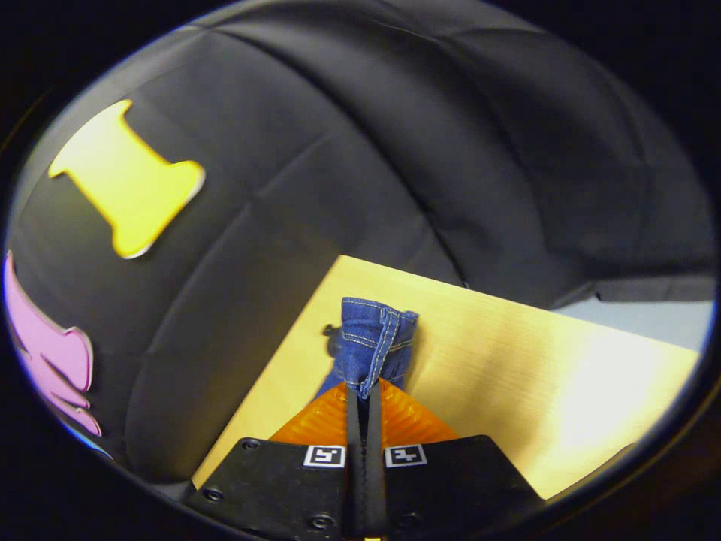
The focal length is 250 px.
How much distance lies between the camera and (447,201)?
1.547ft

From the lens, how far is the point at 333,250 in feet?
1.52

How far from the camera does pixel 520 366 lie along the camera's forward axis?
148 mm

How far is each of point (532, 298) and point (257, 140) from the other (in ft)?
2.64

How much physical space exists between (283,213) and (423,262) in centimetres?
36.4

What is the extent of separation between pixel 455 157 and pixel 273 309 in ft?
1.52

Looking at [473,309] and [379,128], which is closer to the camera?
[473,309]

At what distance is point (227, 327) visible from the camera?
362 millimetres

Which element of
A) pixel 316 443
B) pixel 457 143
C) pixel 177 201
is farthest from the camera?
pixel 457 143

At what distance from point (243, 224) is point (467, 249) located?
0.50 metres

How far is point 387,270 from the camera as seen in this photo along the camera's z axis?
35.3 cm

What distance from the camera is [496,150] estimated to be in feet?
1.05

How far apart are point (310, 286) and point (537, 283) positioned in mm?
576

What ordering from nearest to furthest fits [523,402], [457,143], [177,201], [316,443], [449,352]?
[316,443] → [523,402] → [449,352] → [177,201] → [457,143]

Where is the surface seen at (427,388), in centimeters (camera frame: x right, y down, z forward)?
(6.3, 12.4, 19.3)

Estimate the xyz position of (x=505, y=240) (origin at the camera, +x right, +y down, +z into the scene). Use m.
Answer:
(0.325, -0.079, 0.470)

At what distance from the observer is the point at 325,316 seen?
0.40 m

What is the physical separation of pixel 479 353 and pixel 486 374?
0.02m

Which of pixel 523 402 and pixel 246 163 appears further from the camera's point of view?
pixel 246 163

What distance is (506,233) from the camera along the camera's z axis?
0.45 meters

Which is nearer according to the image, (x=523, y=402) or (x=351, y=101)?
(x=523, y=402)

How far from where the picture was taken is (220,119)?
10.72 inches

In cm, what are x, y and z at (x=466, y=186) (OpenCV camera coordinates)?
(20.8, -18.8, 41.8)
